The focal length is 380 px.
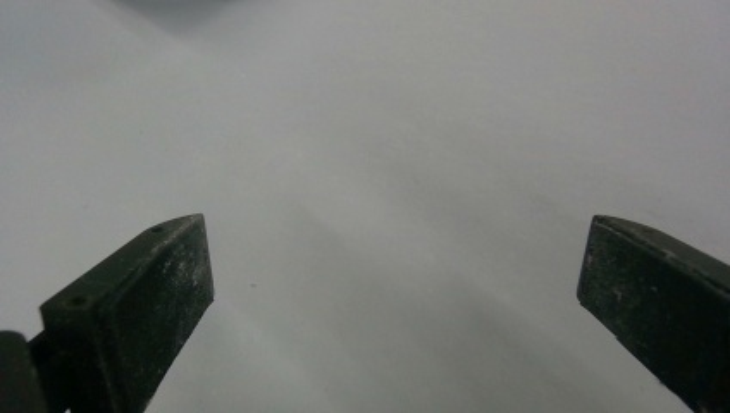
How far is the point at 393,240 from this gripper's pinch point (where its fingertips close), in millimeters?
23

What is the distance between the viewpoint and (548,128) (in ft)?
0.51

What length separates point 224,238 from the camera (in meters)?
0.14

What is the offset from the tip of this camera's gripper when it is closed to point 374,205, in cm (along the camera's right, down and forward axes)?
(-0.5, -0.7, 2.9)

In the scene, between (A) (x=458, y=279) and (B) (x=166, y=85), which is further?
(B) (x=166, y=85)

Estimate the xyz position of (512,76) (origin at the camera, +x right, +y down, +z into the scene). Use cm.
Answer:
(6.7, -5.9, 16.9)

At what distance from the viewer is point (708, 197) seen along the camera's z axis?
136mm

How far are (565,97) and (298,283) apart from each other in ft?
0.45

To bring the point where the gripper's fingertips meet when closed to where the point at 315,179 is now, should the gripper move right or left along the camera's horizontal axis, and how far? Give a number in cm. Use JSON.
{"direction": "left", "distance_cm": 2.8}

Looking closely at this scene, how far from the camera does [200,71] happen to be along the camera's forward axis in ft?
0.60

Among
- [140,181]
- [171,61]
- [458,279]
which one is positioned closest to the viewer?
[458,279]

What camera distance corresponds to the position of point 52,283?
0.439 ft

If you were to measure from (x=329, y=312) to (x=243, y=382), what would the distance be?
3.3 cm

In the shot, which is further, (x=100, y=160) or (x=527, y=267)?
(x=100, y=160)

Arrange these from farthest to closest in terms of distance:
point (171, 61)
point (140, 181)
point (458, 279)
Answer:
1. point (171, 61)
2. point (140, 181)
3. point (458, 279)

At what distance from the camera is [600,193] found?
13.9cm

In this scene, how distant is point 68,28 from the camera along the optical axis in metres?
0.20

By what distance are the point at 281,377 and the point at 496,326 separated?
0.07 meters

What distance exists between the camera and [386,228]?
137 millimetres

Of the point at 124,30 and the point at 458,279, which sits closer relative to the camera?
the point at 458,279

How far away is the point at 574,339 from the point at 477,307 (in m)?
0.03

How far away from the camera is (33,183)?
15.5 cm

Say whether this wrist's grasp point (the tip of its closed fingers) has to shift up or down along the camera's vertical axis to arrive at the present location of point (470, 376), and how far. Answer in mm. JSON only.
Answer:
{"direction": "down", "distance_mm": 45}

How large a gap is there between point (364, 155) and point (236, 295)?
0.07 m

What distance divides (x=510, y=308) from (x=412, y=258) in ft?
0.12

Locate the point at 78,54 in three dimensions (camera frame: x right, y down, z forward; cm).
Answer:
(-14.9, -7.9, 19.4)

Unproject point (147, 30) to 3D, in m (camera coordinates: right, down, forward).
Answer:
(-0.117, -0.095, 0.200)
